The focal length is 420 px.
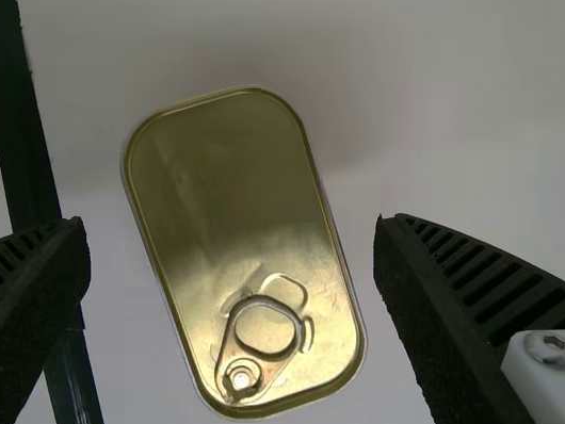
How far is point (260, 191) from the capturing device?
125mm

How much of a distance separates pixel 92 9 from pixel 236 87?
0.06 metres

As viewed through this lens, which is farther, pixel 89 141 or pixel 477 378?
pixel 89 141

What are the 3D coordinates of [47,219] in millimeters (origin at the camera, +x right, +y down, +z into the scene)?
(-94, 3, 161)

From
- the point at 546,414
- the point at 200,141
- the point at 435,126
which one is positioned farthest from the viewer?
the point at 435,126

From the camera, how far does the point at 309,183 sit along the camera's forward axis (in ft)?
0.42

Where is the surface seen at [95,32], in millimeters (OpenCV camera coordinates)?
(-73, -70, 158)

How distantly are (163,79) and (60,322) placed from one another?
104 mm

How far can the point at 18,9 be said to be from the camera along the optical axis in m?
0.15

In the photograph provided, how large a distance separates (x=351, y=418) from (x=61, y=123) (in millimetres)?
174

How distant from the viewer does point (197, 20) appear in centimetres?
16.3

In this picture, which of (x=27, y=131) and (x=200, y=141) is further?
(x=27, y=131)

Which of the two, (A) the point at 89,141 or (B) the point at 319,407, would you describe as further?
(B) the point at 319,407

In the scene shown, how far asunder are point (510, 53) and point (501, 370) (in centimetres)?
16.6

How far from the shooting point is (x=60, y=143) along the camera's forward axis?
15.9 centimetres

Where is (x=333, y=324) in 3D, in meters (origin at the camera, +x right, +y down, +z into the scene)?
(0.016, 0.035, 0.133)

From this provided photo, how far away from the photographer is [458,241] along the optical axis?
0.10 metres

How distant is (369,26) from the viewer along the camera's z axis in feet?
0.57

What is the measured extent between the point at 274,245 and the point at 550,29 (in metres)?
0.16

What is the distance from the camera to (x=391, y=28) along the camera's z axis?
0.577 feet

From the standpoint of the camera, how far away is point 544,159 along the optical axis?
19.2cm

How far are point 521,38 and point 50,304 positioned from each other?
20.7 centimetres

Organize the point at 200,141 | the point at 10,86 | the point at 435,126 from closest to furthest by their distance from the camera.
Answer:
1. the point at 200,141
2. the point at 10,86
3. the point at 435,126
